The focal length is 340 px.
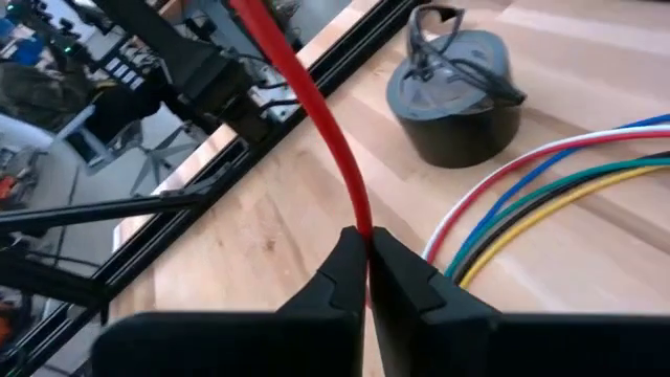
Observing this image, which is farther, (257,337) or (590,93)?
(590,93)

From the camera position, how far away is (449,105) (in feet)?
0.876

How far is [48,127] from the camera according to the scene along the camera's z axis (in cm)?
185.3

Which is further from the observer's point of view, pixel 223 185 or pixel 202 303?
pixel 223 185

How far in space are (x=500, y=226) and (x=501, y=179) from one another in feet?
0.153

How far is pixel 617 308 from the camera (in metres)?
0.208

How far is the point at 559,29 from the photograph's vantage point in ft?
1.130

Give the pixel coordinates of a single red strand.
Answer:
(340, 157)

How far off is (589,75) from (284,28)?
2437 millimetres

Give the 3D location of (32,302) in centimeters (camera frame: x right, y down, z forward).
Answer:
(-211.0, 81.6, 236.0)

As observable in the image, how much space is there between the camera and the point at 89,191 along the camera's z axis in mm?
2858

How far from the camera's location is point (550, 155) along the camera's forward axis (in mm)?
280

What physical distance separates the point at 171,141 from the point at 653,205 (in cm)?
270.9

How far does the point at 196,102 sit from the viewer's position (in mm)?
415

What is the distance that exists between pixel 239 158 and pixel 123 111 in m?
1.846

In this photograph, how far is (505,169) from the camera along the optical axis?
0.954 ft

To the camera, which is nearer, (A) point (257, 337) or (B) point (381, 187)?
(A) point (257, 337)

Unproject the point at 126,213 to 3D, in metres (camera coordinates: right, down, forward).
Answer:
(-0.287, 0.038, 0.466)
